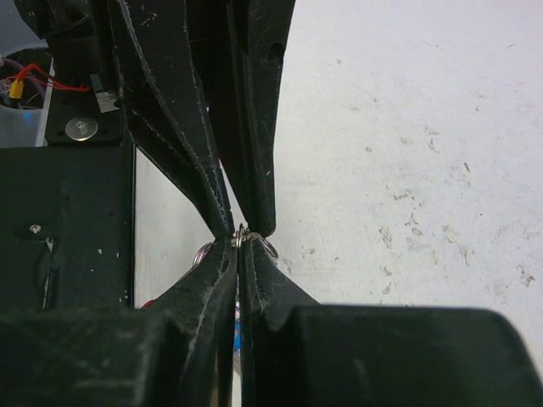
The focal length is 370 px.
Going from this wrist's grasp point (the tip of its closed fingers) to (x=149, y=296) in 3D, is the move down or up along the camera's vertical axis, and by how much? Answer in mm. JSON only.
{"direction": "down", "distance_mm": 56}

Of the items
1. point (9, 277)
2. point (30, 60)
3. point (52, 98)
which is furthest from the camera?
point (30, 60)

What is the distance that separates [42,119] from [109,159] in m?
0.09

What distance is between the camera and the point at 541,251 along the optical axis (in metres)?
0.37

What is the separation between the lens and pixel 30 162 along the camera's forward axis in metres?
0.32

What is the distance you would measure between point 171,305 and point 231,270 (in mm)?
40

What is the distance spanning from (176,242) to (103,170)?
0.10m

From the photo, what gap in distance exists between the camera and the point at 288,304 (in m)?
0.08

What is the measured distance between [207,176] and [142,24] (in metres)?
0.06

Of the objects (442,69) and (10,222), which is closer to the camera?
(10,222)

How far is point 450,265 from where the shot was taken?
13.62 inches

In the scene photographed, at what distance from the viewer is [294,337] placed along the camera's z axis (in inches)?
1.52

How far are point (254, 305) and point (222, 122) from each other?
10.9cm

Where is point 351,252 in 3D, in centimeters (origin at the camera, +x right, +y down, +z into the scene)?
(7.1, 4.4, 33.6)

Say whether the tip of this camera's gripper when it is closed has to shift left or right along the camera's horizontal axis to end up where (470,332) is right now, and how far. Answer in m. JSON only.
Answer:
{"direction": "right", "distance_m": 0.032}

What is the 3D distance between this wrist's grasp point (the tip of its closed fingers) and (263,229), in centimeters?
2.3

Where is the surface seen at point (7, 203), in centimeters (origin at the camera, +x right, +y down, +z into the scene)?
(-22.7, 0.0, 29.8)

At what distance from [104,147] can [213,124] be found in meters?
0.21

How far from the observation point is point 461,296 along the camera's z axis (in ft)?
1.09

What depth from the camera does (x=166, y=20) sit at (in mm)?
115

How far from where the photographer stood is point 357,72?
460 mm

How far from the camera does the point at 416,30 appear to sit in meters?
0.53

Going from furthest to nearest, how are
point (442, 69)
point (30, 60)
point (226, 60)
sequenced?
point (442, 69)
point (30, 60)
point (226, 60)

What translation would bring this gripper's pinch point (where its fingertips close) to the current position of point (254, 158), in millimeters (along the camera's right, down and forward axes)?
(6, -37, 6)

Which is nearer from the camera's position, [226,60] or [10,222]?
[226,60]

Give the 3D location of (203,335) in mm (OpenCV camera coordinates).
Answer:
(-12, 22, 62)

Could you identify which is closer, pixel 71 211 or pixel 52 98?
pixel 71 211
